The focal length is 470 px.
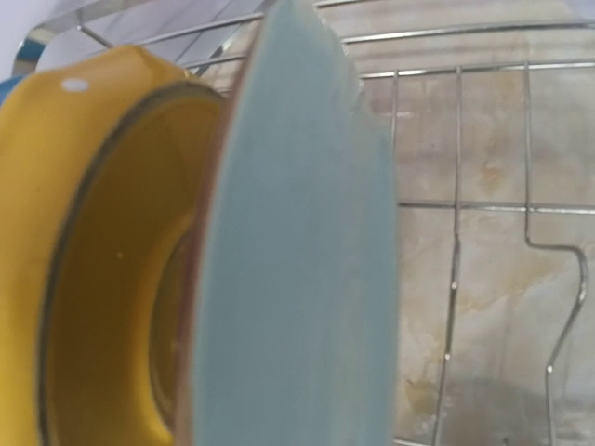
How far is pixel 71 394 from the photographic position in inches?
3.81

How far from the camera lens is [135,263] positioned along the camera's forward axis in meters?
0.123

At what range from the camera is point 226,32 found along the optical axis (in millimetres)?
292

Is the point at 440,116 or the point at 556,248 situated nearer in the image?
the point at 556,248

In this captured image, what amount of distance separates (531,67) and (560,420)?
0.551 feet

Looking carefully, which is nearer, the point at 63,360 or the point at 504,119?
the point at 63,360

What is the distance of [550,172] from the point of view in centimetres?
20.3

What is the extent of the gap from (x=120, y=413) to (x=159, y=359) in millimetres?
23

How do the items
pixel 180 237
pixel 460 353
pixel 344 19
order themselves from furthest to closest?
pixel 344 19 > pixel 460 353 > pixel 180 237

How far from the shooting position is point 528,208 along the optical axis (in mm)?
207

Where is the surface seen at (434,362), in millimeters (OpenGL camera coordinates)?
(70, -69, -225)

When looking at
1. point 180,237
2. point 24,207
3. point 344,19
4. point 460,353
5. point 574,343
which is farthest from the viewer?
point 344,19

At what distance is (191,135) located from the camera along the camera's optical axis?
0.479ft

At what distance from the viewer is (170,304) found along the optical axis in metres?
0.143

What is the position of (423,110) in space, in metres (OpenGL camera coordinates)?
(0.066, 0.058, -0.233)

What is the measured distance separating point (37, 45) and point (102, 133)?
153mm

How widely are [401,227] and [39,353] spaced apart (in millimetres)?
184

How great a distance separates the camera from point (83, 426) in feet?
0.330

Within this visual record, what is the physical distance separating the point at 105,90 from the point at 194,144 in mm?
39

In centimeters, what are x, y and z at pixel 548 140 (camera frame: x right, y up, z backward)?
(11.9, 3.9, -20.4)

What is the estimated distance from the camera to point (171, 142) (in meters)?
0.135

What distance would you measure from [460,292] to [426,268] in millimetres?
21
